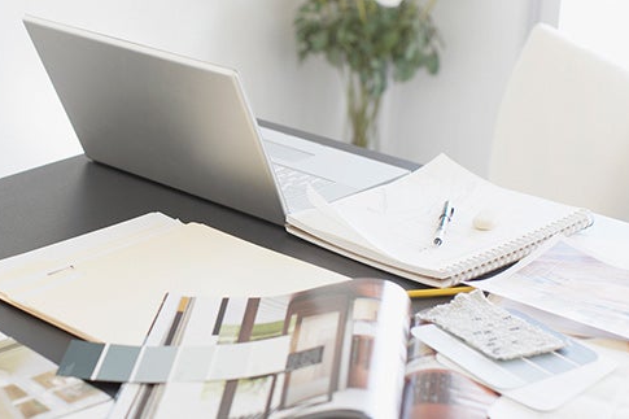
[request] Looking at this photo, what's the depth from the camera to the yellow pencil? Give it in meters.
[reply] About 1.92 m.
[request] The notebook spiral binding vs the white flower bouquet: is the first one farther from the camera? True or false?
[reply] False.
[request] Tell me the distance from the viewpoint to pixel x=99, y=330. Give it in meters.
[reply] About 1.84 m.
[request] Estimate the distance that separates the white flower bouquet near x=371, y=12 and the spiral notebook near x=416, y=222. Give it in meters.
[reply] About 1.70 m.
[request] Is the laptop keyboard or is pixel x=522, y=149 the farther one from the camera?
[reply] Pixel x=522, y=149.
